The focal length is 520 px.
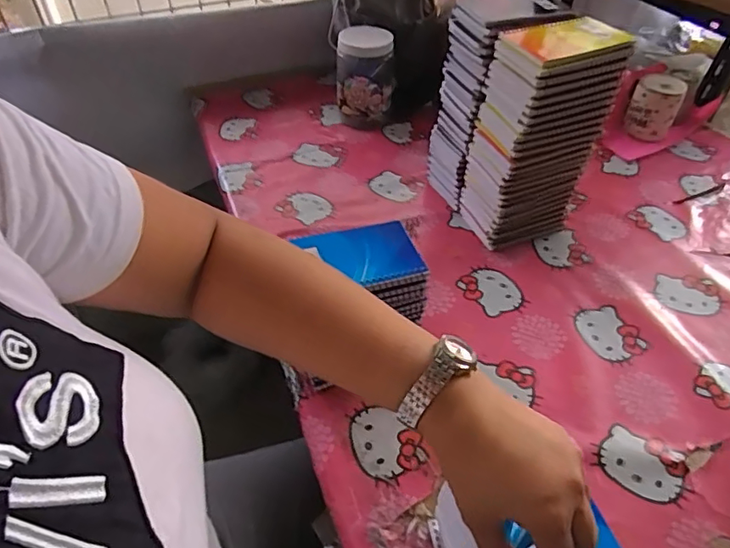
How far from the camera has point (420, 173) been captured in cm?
86.7

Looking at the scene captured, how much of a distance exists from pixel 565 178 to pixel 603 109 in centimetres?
10.3

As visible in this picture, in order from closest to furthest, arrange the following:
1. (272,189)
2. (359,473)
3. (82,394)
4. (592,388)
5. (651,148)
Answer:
(82,394) < (359,473) < (592,388) < (272,189) < (651,148)

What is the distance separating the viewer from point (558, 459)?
306 millimetres

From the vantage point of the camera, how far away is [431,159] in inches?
32.66

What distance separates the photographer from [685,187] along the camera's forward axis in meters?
0.856

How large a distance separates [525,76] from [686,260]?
0.383 m

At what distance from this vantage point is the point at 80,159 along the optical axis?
0.295 m

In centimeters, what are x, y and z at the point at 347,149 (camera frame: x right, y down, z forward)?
(-3.1, -22.2, 91.7)

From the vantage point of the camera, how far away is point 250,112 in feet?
3.251

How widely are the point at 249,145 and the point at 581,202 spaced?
566 millimetres

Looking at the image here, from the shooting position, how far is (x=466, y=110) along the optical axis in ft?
2.309

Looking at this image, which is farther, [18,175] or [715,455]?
[715,455]

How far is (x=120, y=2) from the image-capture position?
904 mm

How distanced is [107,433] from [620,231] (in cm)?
74.8

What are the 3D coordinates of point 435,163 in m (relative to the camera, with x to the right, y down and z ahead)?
(0.112, -0.177, 0.822)

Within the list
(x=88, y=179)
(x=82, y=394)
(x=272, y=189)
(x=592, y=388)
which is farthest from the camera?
(x=272, y=189)

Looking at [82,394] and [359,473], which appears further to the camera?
[359,473]

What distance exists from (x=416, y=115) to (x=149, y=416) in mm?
832

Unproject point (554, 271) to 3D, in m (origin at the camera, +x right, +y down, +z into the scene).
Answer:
(0.264, -0.003, 0.724)

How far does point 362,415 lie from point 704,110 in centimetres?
92.4

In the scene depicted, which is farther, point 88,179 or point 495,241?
point 495,241

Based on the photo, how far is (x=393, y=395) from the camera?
33.2 cm
